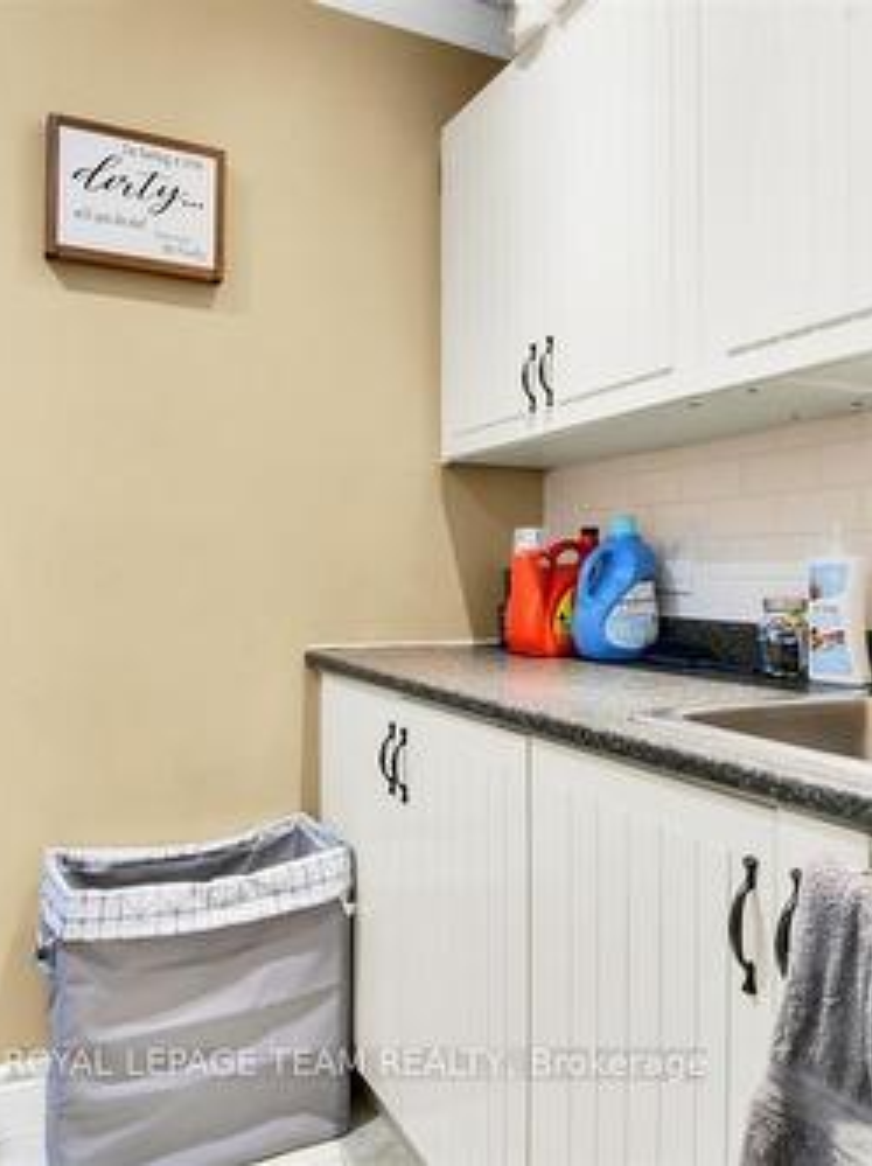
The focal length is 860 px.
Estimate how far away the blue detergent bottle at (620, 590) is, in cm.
191.0
